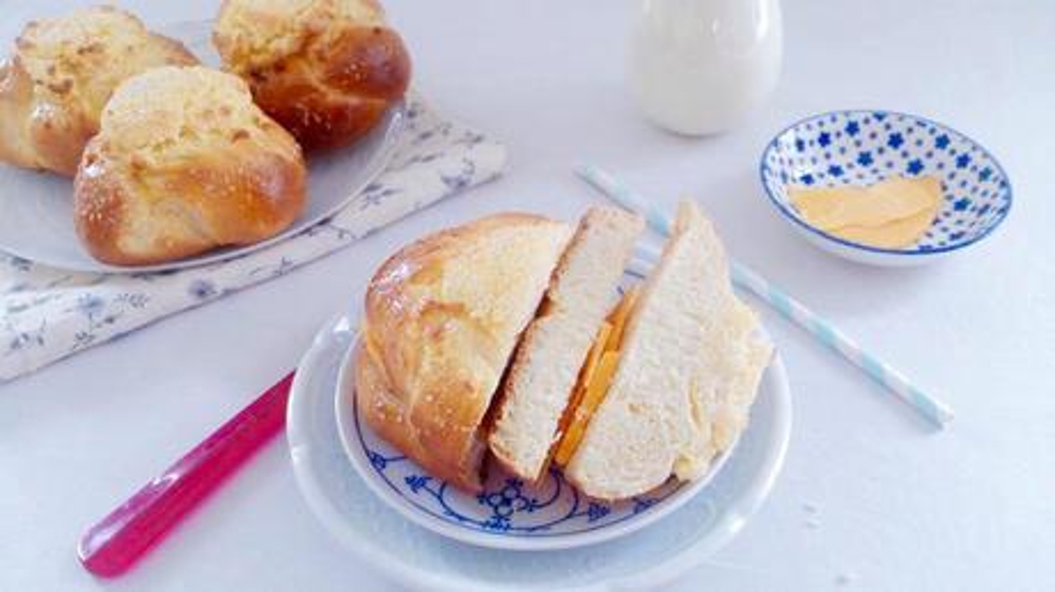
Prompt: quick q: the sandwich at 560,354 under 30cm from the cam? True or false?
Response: False

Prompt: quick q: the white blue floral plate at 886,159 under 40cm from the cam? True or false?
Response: False

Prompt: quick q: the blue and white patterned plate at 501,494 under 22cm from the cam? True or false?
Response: False

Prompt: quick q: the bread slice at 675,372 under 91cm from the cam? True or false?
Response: True

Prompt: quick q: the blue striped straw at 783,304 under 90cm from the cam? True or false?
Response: True

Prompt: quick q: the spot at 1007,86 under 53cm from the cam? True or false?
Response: False

